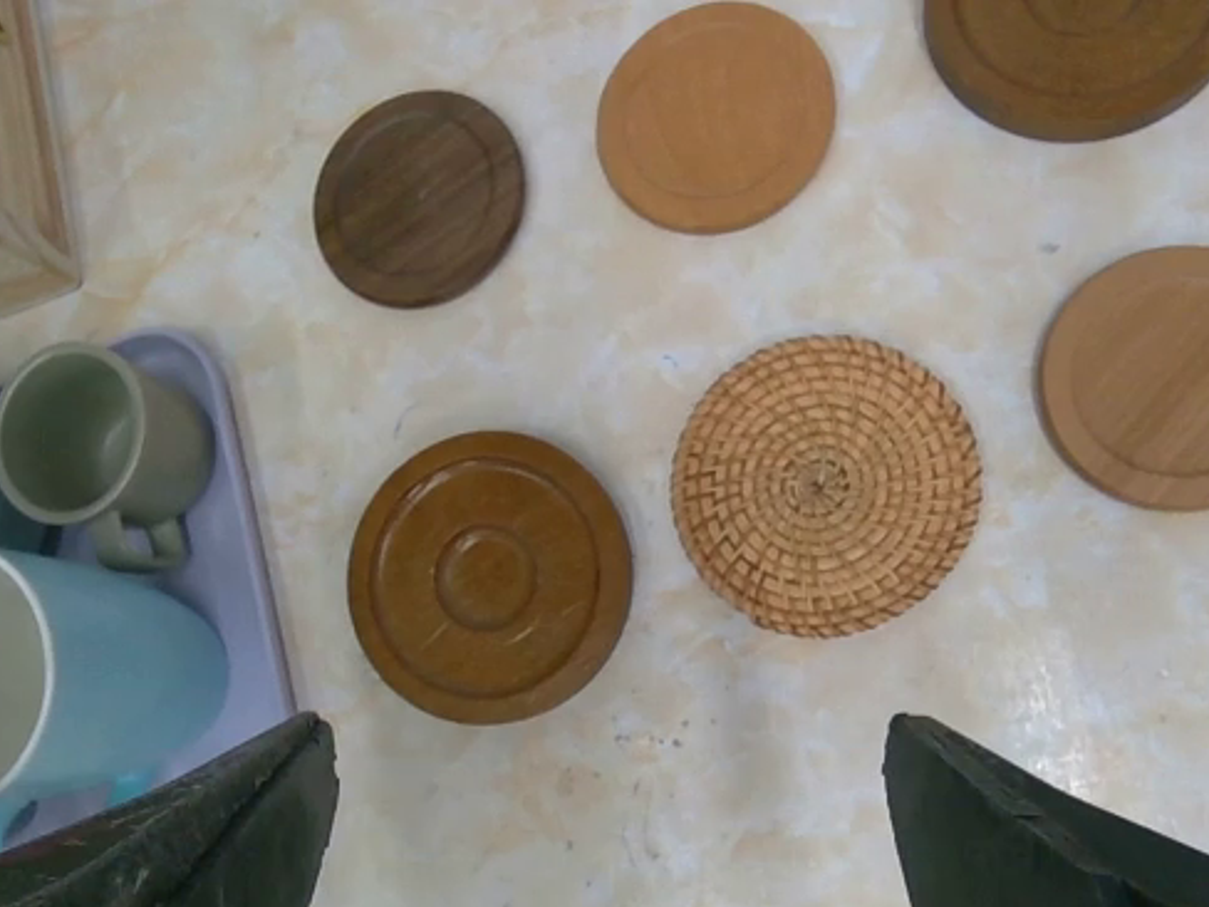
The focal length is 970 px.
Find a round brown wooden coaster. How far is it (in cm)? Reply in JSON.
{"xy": [1185, 372], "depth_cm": 32.1}
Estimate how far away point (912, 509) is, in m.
0.336
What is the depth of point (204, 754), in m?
0.385
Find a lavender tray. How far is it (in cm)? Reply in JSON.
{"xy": [221, 578], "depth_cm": 39.0}
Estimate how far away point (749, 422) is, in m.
0.350
